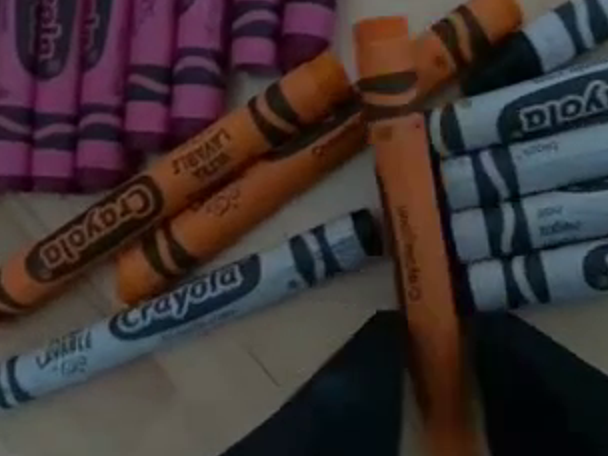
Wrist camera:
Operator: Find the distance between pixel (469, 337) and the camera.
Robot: ~10.3 cm
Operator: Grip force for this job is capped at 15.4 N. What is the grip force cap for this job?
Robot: 15.4 N
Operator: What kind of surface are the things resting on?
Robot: They are on a pale, light-coloured surface that looks like wood.
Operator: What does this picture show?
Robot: Crayola crayons in purple, orange and a pale grey-blue lie in loose groups, with an upright-looking orange one between the dark gripper fingers at the bottom.
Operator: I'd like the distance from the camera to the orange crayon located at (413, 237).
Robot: ~9.7 cm
